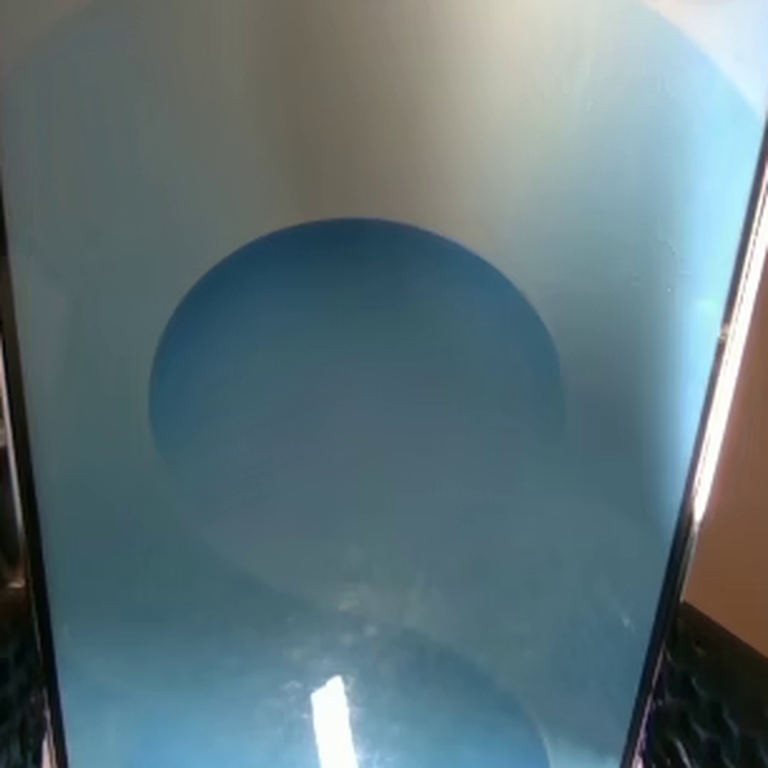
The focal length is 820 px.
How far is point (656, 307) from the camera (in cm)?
7.4
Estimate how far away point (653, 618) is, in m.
0.086
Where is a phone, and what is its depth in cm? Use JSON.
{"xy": [385, 129], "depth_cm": 6.9}
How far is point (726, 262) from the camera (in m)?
0.072
